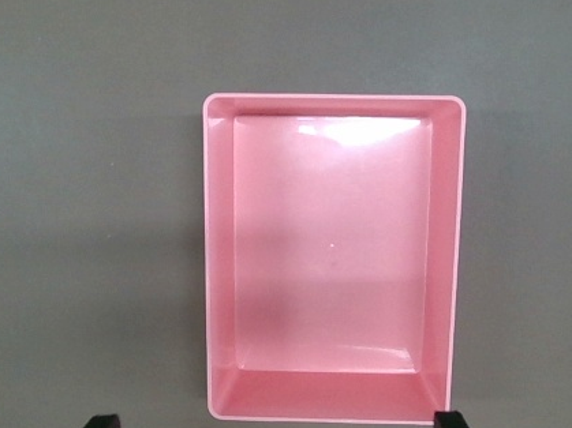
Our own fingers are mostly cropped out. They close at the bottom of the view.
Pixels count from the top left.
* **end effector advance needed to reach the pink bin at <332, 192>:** 44cm
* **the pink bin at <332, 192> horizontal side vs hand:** right
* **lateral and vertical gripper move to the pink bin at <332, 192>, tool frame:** right by 4cm, then up by 5cm
